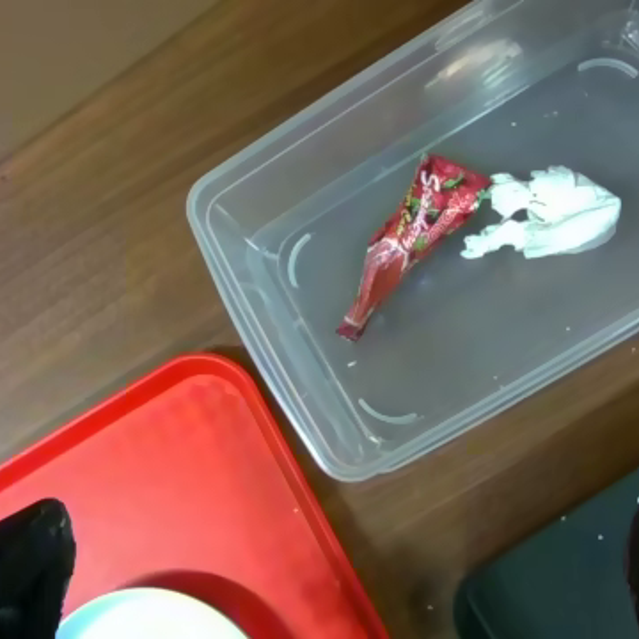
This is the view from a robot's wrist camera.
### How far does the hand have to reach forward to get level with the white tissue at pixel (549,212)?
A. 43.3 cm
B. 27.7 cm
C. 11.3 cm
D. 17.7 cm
B

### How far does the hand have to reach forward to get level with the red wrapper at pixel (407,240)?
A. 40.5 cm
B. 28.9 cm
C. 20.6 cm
B

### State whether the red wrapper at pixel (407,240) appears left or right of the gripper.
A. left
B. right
B

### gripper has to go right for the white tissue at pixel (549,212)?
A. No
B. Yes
B

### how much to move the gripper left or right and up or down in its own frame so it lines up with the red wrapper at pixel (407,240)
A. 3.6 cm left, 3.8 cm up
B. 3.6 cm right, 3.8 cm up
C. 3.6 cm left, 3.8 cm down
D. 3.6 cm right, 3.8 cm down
D

